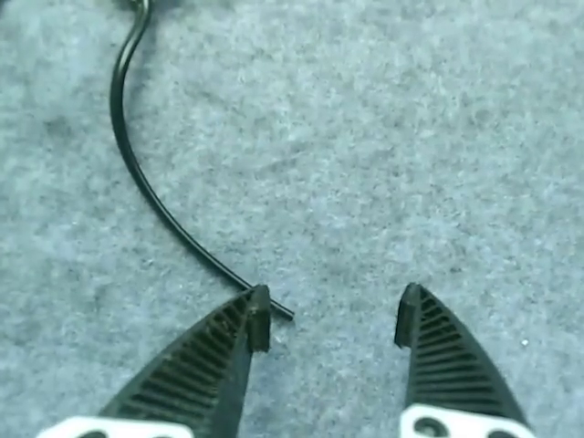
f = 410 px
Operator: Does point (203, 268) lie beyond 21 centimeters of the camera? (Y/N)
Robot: N
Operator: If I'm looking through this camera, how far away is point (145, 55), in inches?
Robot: 6
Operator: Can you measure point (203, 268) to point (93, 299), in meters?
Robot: 0.04
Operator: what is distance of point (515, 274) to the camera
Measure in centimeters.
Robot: 14
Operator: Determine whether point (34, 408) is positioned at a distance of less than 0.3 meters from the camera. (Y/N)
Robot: Y
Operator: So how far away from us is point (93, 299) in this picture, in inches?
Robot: 5
